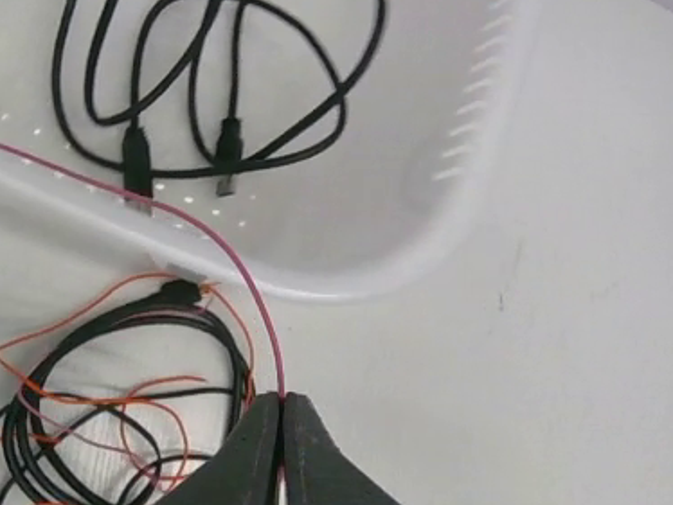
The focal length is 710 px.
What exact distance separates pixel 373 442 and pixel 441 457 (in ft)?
0.174

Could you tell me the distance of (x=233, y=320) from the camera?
41.1 cm

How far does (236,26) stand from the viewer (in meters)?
0.438

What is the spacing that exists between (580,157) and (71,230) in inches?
15.19

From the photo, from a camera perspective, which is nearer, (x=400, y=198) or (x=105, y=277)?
(x=400, y=198)

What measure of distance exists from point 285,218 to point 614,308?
0.282 m

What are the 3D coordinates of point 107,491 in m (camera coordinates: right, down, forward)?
(-0.124, 0.128, 0.359)

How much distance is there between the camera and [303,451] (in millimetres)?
104

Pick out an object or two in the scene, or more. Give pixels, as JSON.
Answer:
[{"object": "red wire", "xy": [278, 351]}]

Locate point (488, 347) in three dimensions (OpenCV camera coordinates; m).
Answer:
(0.103, 0.067, 0.493)

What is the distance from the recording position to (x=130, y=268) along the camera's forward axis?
15.31 inches

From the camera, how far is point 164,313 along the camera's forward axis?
39.1cm

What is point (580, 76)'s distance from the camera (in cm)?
58.0

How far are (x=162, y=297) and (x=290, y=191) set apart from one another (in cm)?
10.2

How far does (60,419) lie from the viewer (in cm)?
35.6

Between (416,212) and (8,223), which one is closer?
(416,212)

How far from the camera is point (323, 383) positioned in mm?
430

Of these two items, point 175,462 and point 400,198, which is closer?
point 400,198
